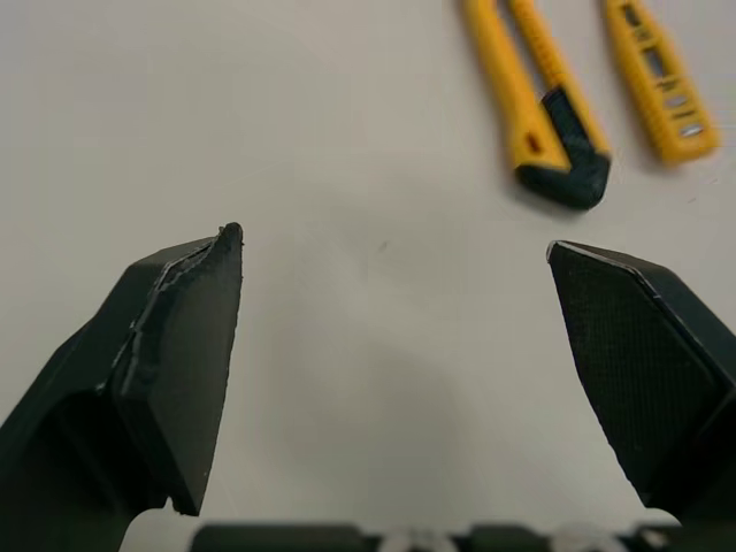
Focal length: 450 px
Of the point at (x=651, y=123) and the point at (x=598, y=396), the one nearer the lens is the point at (x=598, y=396).
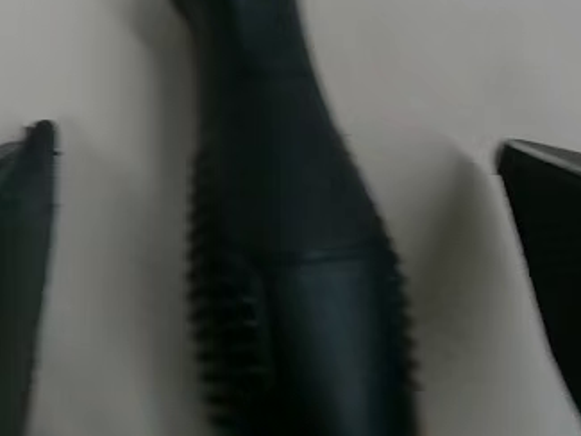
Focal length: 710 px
Of the screwdriver @ (x=288, y=295) and the point at (x=115, y=86), the one nearer the lens is the screwdriver @ (x=288, y=295).
